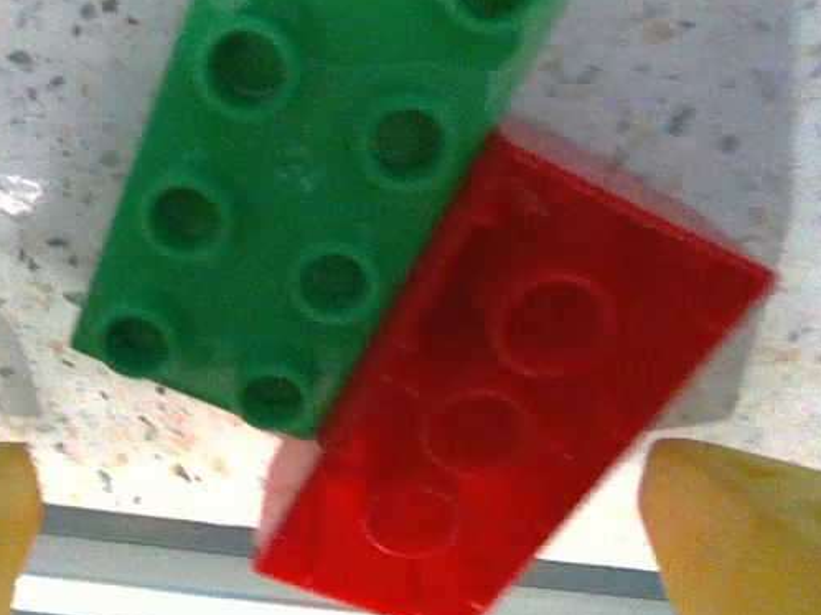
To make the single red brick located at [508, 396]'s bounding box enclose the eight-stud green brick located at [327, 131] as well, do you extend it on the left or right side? Left
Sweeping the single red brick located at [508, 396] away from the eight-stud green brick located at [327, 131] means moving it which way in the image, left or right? Right
